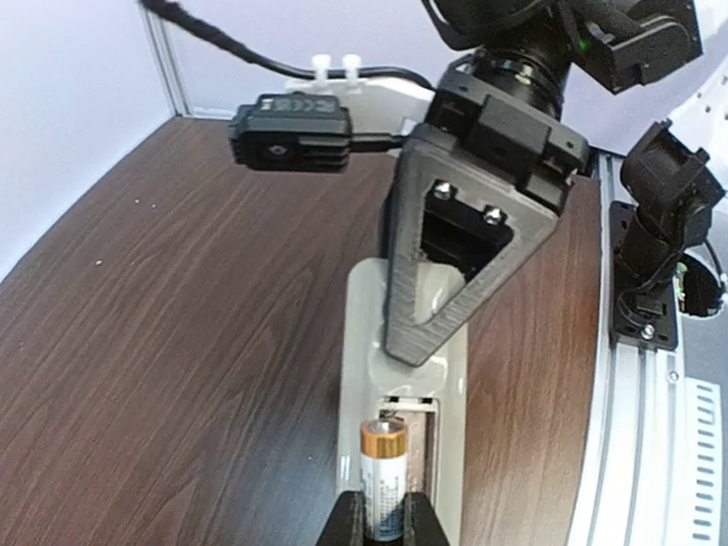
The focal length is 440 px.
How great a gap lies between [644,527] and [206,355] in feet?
1.251

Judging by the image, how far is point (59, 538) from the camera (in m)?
0.252

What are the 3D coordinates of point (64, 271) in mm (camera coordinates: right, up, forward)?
(-375, 4, 462)

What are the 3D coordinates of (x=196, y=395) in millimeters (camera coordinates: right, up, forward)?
(-142, -102, 341)

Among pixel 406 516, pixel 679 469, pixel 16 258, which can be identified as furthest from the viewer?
pixel 16 258

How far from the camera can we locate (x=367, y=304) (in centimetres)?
16.3

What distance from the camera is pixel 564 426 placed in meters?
0.296

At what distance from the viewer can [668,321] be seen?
0.338 metres

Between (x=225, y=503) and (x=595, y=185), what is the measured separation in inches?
20.60

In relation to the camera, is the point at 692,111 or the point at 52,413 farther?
the point at 52,413

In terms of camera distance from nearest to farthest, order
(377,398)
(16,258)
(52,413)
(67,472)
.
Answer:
(377,398)
(67,472)
(52,413)
(16,258)

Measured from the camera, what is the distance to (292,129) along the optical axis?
0.173 meters

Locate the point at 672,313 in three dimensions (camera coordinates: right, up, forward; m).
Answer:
(0.291, -0.037, 0.342)

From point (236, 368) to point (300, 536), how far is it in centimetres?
15.2

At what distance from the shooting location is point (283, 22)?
1.894 feet

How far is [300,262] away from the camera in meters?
0.434

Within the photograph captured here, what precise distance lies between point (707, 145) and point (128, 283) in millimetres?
564

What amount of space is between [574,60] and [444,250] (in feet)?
0.457

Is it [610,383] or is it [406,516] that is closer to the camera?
[406,516]

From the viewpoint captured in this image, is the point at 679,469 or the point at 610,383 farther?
the point at 610,383

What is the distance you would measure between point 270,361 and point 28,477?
26.2cm

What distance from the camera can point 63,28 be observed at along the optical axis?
0.485 meters

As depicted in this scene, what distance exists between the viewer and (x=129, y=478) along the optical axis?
0.953 feet
